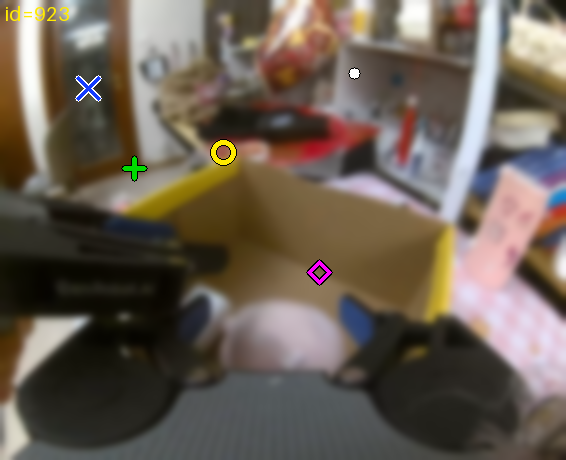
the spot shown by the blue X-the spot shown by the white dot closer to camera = The spot shown by the white dot
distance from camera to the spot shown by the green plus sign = 231 centimeters
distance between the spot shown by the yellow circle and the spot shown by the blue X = 227 centimeters
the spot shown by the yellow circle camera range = 56 centimeters
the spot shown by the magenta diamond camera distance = 31 centimeters
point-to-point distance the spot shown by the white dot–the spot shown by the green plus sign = 235 centimeters
